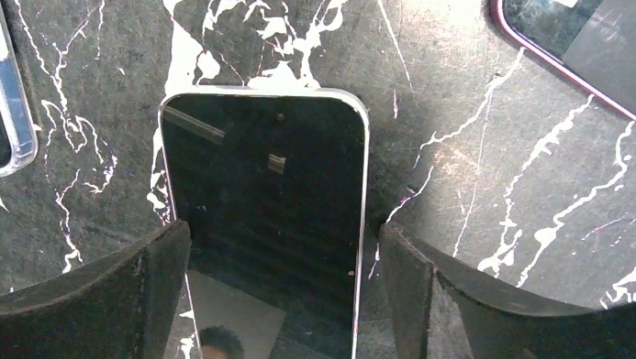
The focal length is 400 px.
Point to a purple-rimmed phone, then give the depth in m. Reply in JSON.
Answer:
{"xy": [611, 33], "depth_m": 0.112}

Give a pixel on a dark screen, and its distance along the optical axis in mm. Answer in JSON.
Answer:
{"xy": [262, 225], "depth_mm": 150}

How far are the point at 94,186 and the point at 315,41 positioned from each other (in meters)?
0.103

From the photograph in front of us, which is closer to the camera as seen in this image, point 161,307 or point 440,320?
point 440,320

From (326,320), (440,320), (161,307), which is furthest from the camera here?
(326,320)

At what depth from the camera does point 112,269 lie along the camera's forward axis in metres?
0.092

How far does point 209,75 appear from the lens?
0.132 m

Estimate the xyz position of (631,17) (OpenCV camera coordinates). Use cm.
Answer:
(8.5, -4.4, 11.1)

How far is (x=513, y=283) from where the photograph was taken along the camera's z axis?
159 mm

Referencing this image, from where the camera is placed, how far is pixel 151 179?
0.151 meters

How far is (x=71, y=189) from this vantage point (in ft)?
0.509

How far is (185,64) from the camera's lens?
0.131 metres

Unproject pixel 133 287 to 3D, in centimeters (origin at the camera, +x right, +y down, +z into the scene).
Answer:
(-4.6, 2.7, 9.8)

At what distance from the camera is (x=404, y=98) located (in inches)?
5.16

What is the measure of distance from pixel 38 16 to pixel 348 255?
0.135 meters

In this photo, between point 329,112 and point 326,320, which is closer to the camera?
point 329,112

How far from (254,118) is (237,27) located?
0.095ft

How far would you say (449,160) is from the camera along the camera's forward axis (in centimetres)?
13.9

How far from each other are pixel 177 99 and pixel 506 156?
11.2 cm
